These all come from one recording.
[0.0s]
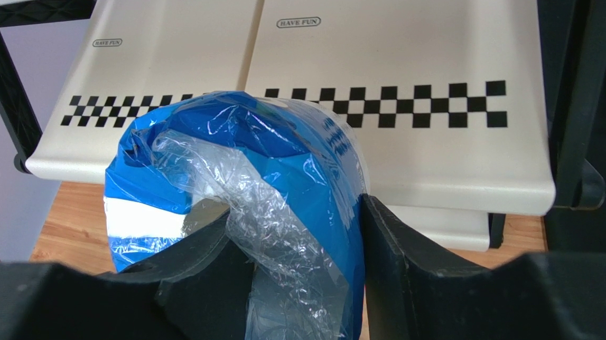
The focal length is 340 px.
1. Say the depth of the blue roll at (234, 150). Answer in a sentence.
The camera is separated from the blue roll at (234, 150) by 4.4 in.
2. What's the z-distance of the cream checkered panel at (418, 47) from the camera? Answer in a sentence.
The distance from the camera to the cream checkered panel at (418, 47) is 10.4 in.
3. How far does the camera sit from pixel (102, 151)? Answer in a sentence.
In this image, the depth of pixel (102, 151) is roughly 12.8 in.
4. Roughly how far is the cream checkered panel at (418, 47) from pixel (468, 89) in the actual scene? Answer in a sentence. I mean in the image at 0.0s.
In the real scene, the cream checkered panel at (418, 47) and pixel (468, 89) are separated by 2.1 in, point to point.
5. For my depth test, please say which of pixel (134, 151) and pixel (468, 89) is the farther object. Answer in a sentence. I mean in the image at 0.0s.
In terms of distance to the camera, between pixel (134, 151) and pixel (468, 89) the larger belongs to pixel (468, 89).
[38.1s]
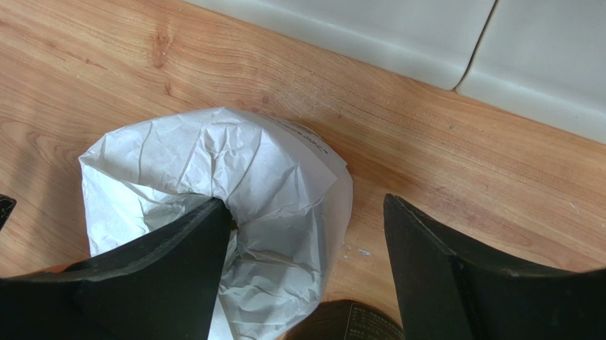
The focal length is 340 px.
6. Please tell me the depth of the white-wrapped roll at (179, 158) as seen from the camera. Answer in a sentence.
The photo places the white-wrapped roll at (179, 158) at a depth of 5.1 in.
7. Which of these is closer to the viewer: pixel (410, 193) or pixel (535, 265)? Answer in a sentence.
In the depth comparison of pixel (410, 193) and pixel (535, 265), the closer one is pixel (535, 265).
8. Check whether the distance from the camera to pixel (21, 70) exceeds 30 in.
no
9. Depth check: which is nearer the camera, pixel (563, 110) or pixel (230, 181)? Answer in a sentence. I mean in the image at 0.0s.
Between pixel (230, 181) and pixel (563, 110), the nearer to the camera turns out to be pixel (230, 181).
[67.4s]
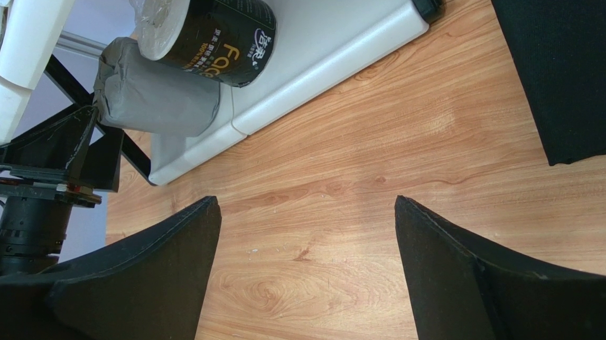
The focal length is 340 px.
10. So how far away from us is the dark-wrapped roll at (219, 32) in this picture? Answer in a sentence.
Relative to the camera, the dark-wrapped roll at (219, 32) sits at a depth of 12.3 in.
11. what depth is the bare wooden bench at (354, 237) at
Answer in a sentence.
The camera's distance to the bare wooden bench at (354, 237) comes out to 11.6 in.
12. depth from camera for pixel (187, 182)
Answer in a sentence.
Relative to the camera, pixel (187, 182) sits at a depth of 20.1 in.
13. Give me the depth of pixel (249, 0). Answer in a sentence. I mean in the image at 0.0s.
The camera's distance to pixel (249, 0) comes out to 13.1 in.
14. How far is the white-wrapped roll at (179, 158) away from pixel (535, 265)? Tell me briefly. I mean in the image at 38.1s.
Straight-line distance, the white-wrapped roll at (179, 158) to pixel (535, 265): 4.6 in.
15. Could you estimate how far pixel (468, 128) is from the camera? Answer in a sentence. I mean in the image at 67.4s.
From where the picture was taken, pixel (468, 128) is about 9.3 in away.
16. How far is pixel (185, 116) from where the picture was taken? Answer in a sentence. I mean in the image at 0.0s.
The photo places pixel (185, 116) at a depth of 4.5 in.
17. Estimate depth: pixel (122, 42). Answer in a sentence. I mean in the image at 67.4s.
The depth of pixel (122, 42) is 14.1 in.
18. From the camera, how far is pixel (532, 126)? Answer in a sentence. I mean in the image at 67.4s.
From where the picture was taken, pixel (532, 126) is about 8.2 in away.
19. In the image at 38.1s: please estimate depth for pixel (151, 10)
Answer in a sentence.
Pixel (151, 10) appears at a camera distance of 9.9 in.
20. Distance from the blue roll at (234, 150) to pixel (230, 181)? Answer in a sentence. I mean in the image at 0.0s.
Pixel (230, 181) and the blue roll at (234, 150) are 0.4 in apart.
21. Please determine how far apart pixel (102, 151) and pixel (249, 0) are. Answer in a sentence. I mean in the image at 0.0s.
The actual distance between pixel (102, 151) and pixel (249, 0) is close to 8.1 in.
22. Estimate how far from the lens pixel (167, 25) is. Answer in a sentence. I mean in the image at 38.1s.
Pixel (167, 25) appears at a camera distance of 9.8 in.
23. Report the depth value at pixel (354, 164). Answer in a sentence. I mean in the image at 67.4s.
The camera's distance to pixel (354, 164) comes out to 11.9 in.
